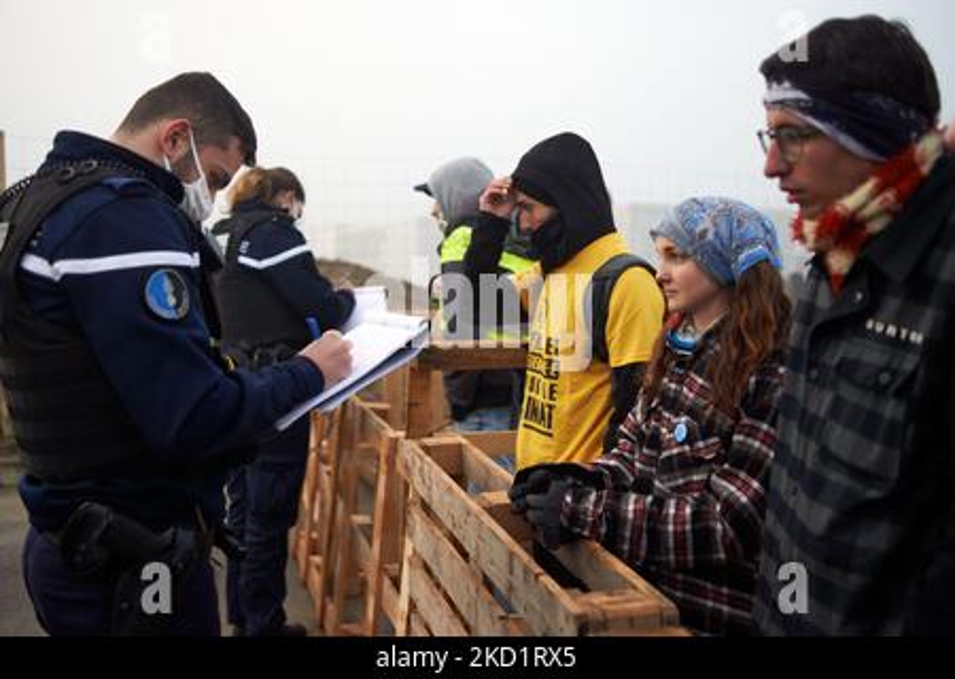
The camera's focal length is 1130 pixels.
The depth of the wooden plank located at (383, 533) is 2.74 m.
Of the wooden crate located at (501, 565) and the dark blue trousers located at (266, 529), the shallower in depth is the wooden crate.
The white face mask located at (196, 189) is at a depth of 1.94 m.
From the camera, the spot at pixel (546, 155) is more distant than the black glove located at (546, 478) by 0.59 m.
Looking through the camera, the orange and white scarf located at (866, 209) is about 1.44 m away.
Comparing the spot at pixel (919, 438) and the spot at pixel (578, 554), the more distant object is the spot at pixel (578, 554).
